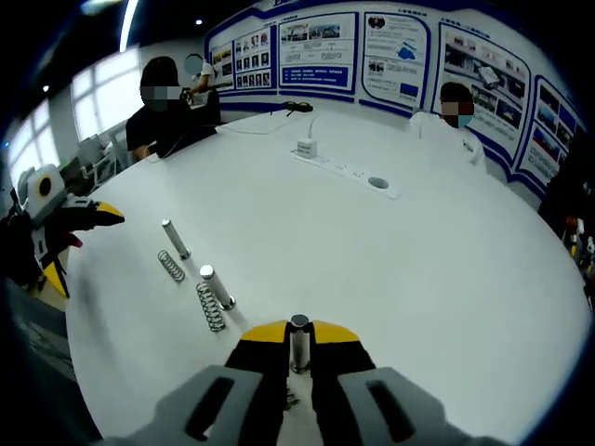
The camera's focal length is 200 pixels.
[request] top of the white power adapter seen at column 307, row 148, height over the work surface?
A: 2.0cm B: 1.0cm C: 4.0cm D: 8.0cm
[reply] C
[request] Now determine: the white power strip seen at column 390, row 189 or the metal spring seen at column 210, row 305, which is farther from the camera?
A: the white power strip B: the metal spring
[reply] A
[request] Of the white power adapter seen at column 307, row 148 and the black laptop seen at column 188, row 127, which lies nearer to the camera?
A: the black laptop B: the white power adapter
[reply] B
